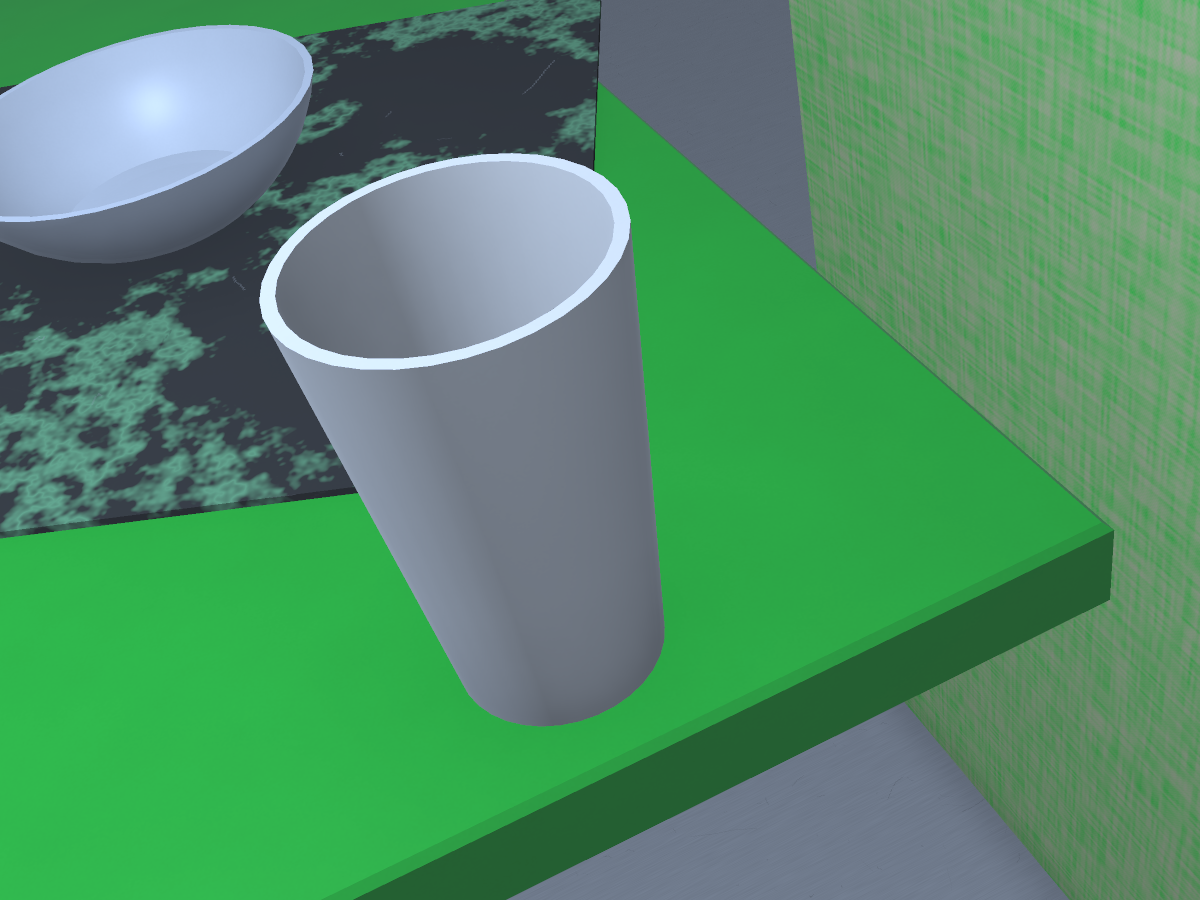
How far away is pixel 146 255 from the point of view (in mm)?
490

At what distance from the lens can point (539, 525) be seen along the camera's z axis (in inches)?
10.81

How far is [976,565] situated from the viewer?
0.33 meters

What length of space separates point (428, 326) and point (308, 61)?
0.24 meters

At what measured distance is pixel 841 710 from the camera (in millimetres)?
332

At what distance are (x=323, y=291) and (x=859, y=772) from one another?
3.597 feet

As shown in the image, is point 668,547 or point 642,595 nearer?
point 642,595

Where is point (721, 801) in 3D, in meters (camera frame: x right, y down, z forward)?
(0.109, 0.314, 1.302)

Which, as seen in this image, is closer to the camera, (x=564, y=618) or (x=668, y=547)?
(x=564, y=618)

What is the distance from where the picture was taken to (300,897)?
29.9 centimetres

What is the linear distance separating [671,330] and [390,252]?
0.14 meters

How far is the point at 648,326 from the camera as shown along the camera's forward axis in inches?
16.82

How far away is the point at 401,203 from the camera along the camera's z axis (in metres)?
0.30

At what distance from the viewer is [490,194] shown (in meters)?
0.30

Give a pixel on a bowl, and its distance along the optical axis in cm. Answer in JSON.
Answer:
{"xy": [149, 141], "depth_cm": 55.9}

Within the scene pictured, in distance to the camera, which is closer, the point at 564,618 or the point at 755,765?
the point at 564,618

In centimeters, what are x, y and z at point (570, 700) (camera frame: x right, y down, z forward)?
(-0.6, 5.4, 31.4)

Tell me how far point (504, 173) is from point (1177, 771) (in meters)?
0.78
